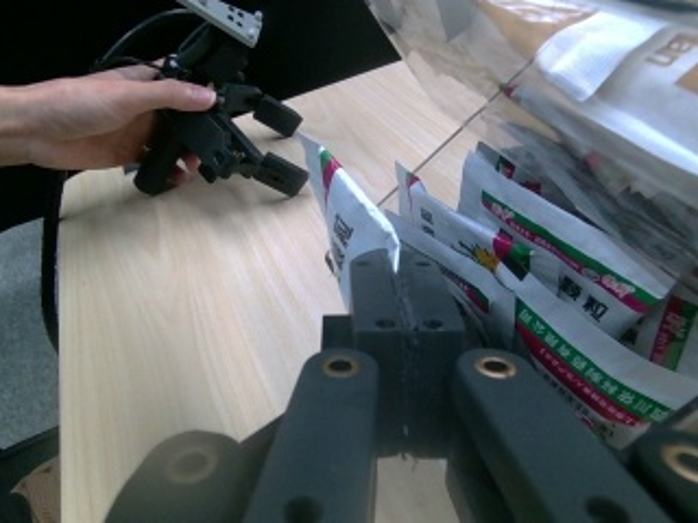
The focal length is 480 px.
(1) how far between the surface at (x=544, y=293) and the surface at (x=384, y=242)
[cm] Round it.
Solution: 6
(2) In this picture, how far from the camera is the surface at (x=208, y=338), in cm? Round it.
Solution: 29
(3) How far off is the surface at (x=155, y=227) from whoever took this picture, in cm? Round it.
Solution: 38
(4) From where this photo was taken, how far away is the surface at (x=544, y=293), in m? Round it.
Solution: 0.14
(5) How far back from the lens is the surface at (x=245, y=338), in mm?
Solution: 283
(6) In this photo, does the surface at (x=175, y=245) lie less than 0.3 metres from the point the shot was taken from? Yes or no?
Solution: no
